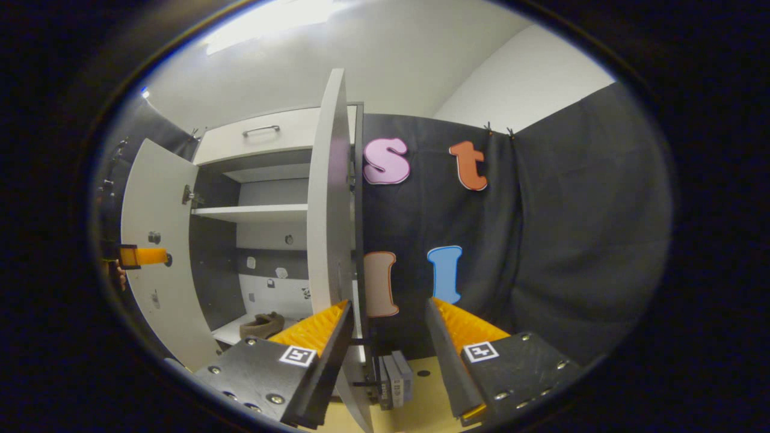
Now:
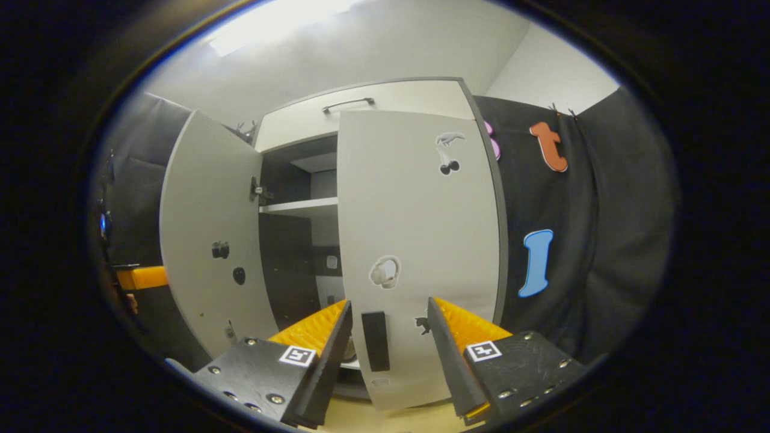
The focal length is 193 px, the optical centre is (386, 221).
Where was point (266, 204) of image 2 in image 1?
[197, 207]
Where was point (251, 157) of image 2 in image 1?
[188, 168]
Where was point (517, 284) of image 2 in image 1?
[425, 296]
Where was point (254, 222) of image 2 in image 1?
[186, 222]
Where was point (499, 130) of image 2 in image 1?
[415, 150]
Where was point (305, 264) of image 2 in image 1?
[228, 263]
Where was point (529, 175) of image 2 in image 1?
[438, 193]
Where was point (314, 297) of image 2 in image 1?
[237, 292]
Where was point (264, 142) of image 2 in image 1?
[201, 155]
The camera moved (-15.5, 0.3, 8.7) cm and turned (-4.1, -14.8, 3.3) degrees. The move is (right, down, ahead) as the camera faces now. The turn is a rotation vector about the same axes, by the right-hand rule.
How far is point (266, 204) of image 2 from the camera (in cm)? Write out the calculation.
In image 1: (197, 207)
Lens distortion: too large to triangulate
Depth ≈ 40.8 cm
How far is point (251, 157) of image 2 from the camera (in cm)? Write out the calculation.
In image 1: (188, 168)
Lens distortion: too large to triangulate
Depth ≈ 34.1 cm
